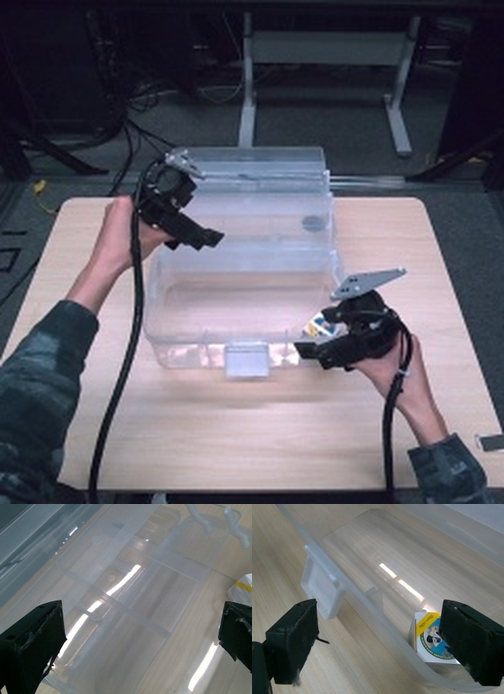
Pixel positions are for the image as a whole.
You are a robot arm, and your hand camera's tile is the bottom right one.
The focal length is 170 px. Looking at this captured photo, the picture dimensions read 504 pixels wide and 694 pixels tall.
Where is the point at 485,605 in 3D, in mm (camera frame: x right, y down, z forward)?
(141, 9, 236)

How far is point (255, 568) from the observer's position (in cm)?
29.9

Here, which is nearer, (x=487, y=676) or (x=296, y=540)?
(x=487, y=676)

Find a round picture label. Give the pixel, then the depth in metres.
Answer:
(428,641), 0.150 metres

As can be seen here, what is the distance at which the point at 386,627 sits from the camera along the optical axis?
0.418 ft

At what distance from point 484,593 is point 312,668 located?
250 mm

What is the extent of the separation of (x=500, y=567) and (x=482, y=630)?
24.4 cm

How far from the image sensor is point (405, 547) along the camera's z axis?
0.972 feet

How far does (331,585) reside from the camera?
16.6 cm

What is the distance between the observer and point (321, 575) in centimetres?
18.5

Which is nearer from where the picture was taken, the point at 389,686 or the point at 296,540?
the point at 389,686

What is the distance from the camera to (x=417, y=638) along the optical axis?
0.153 meters

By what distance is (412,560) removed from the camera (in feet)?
0.924

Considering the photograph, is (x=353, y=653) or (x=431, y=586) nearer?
(x=353, y=653)

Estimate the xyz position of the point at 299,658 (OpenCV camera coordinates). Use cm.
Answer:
(-3.3, 2.5, 7.0)

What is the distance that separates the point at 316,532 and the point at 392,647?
0.875 feet

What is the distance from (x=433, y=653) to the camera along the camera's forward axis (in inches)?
5.71

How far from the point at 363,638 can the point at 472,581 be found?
0.176 metres
